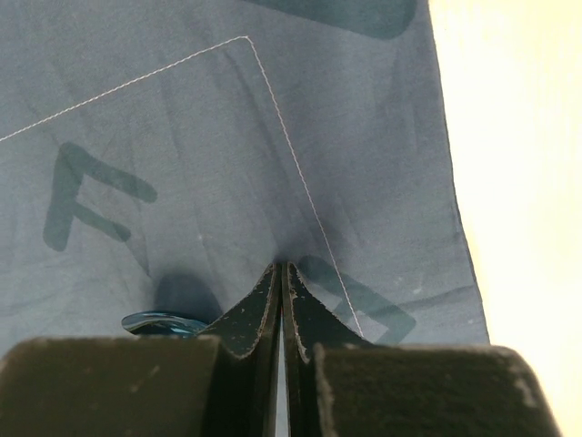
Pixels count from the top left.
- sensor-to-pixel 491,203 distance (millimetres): 124
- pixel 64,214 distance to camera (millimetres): 147
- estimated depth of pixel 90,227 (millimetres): 149
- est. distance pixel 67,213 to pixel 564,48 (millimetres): 182
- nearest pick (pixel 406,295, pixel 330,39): pixel 330,39
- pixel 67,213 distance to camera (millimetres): 147
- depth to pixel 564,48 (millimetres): 100
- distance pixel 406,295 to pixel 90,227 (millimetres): 135
